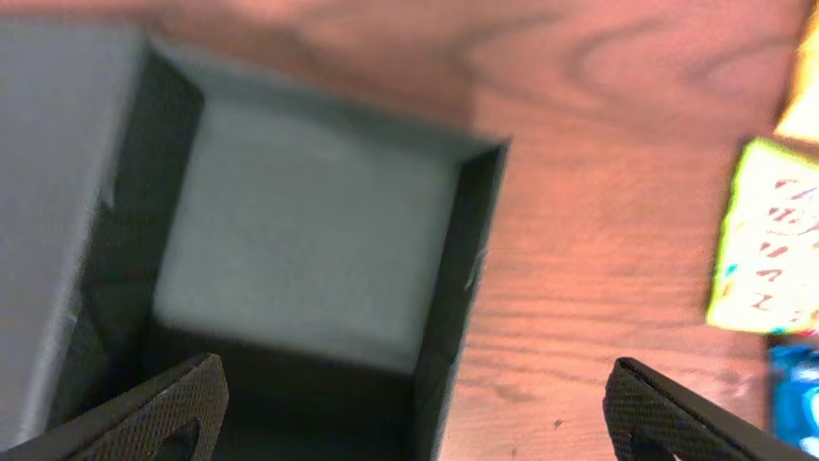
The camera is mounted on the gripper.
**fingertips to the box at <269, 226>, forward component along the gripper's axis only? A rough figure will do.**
17 cm along the approach axis.

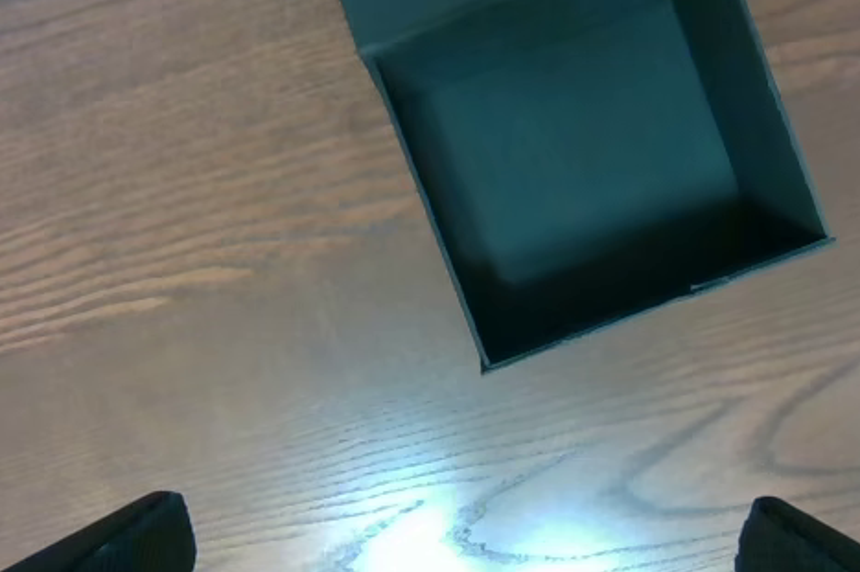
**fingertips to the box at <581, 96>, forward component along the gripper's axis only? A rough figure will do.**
34 cm along the approach axis.

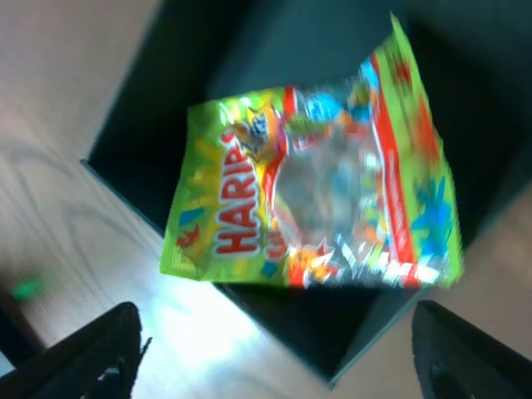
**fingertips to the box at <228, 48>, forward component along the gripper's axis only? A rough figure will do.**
21 cm along the approach axis.

